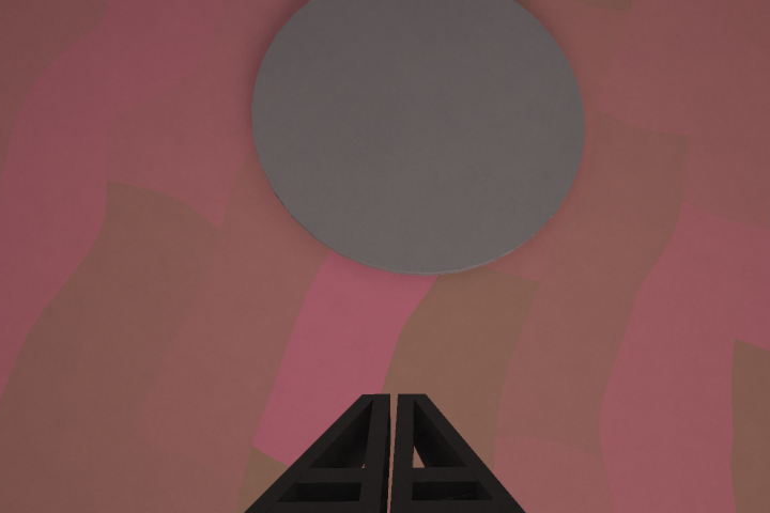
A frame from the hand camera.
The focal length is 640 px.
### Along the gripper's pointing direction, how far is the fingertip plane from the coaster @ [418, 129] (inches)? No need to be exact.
5 inches

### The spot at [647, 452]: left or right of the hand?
Right

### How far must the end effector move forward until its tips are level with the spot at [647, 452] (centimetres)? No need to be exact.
7 centimetres

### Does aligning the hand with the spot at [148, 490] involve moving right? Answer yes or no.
No

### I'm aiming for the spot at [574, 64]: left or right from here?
Right

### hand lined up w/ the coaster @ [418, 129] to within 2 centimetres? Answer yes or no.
Yes

